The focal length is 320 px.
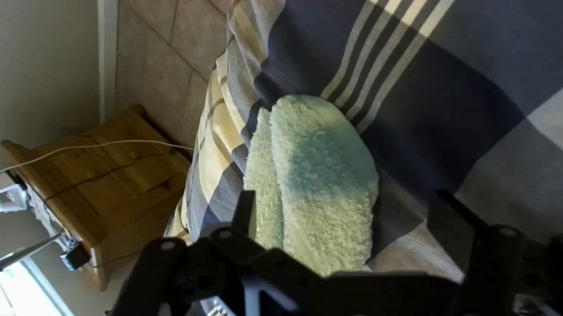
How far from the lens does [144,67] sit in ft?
5.364

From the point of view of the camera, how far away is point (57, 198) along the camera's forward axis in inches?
52.19

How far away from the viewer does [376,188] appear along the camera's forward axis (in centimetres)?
20.0

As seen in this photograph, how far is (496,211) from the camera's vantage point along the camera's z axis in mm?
171

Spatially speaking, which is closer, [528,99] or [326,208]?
[528,99]

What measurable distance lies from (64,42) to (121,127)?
0.453 m

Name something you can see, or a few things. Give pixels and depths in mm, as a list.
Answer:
- wooden nightstand (128,175): 1498 mm

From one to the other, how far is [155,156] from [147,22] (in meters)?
0.628

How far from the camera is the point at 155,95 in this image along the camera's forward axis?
168.7 cm

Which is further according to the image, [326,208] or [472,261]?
[326,208]

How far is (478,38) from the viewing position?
0.142m

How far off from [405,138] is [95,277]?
1574mm

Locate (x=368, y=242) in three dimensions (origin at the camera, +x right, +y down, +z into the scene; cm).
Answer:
(5.3, 5.2, 20.3)

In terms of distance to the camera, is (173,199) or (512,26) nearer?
(512,26)

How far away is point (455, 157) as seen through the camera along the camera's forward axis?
171mm

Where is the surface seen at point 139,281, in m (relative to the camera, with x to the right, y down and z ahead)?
(-0.040, 0.034, 0.091)

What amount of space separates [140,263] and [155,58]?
1.640m

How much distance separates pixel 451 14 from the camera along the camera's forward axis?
14.4 cm
